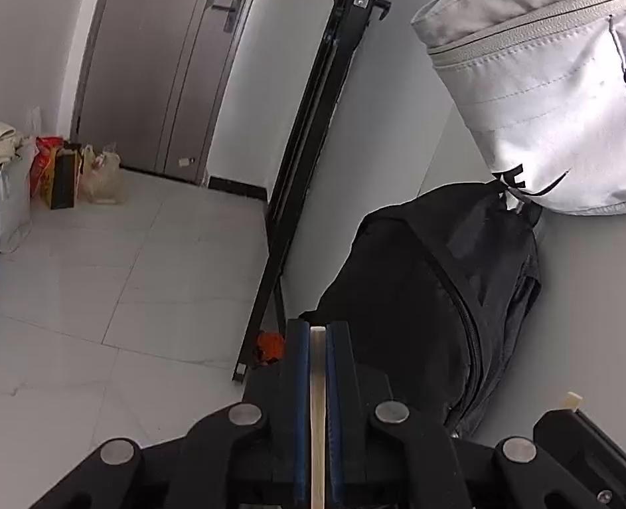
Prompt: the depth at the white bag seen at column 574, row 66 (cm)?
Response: About 17.8 cm from the camera.

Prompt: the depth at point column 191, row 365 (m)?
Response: Roughly 1.054 m.

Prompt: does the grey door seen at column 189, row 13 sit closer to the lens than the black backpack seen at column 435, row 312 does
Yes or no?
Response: no

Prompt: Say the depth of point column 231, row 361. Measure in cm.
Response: That's 112.0 cm.

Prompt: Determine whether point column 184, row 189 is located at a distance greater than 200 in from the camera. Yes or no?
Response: no

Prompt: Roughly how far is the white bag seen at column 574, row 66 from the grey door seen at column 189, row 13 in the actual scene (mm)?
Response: About 2204 mm apart.

